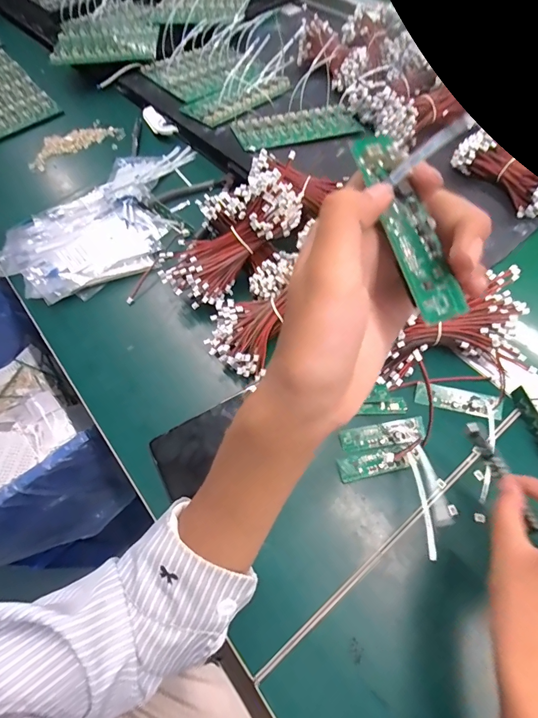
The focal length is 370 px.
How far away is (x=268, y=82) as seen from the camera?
0.637m

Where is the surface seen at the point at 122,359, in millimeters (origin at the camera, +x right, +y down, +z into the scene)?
(-173, 0, 441)

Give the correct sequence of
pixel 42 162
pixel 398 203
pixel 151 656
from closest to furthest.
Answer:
pixel 398 203, pixel 151 656, pixel 42 162

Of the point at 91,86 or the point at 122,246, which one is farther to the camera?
the point at 91,86

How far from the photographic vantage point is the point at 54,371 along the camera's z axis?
781 mm

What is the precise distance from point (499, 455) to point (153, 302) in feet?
1.387

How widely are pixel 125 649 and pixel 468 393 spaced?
358 mm

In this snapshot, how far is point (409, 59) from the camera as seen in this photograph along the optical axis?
0.592 meters

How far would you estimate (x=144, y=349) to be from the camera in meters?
0.444

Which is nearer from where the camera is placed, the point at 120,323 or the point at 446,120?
the point at 120,323

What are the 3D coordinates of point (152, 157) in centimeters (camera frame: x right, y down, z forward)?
(-18.7, -32.4, 60.2)

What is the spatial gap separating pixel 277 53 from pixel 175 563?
0.753m

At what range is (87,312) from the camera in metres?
0.462

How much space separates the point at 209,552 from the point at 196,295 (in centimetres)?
28.6

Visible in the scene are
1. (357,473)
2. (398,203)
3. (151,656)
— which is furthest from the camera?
(357,473)

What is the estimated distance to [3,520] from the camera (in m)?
0.517

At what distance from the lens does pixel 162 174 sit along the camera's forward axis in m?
0.570

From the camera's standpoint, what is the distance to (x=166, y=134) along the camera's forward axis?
2.010 feet

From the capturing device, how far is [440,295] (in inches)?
6.06

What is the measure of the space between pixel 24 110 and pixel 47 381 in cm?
49.9

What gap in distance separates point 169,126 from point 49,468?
56.3 centimetres

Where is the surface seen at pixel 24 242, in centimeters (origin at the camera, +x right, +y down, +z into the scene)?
(-32.4, -15.5, 49.5)

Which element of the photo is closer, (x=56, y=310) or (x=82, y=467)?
(x=56, y=310)
